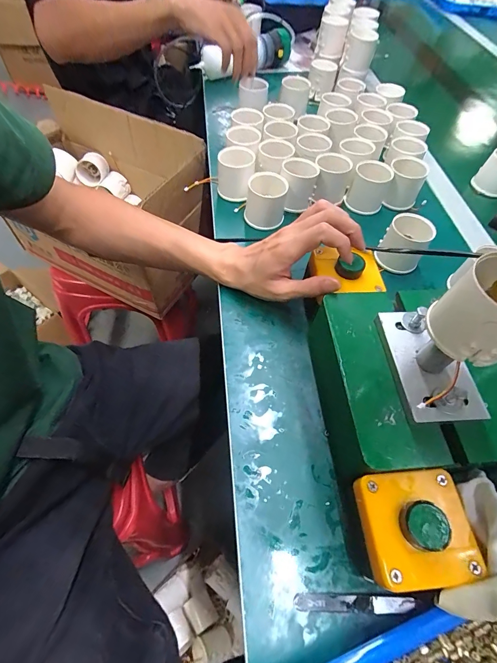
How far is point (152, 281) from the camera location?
1.963ft

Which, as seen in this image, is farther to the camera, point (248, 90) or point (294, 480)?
point (248, 90)

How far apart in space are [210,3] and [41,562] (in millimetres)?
789

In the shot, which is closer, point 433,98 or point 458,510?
point 458,510

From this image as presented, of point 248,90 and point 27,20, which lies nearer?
point 248,90

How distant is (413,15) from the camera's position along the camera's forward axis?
4.206ft

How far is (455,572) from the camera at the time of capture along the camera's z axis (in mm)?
205

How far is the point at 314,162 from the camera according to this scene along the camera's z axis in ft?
1.484

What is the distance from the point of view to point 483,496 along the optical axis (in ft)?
0.729

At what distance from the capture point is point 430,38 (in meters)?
1.079

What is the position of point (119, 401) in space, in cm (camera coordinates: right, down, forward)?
(-18.8, 10.1, 46.9)

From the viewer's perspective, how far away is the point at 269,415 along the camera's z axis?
308mm

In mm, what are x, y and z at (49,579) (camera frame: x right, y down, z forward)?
(-185, 230, 300)

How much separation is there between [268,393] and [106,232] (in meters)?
0.263

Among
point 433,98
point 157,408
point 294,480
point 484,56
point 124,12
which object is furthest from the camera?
point 484,56

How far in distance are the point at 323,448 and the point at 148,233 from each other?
300mm

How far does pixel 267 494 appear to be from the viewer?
27.2cm

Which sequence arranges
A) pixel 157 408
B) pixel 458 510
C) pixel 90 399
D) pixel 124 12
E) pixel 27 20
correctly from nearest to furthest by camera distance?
pixel 458 510 < pixel 90 399 < pixel 157 408 < pixel 124 12 < pixel 27 20

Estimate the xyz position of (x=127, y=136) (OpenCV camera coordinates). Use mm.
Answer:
(-237, -381, 631)

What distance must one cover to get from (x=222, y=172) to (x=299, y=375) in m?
0.316

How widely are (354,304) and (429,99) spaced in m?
0.796

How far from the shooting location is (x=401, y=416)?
25.1cm

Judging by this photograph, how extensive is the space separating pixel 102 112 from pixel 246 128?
0.326m
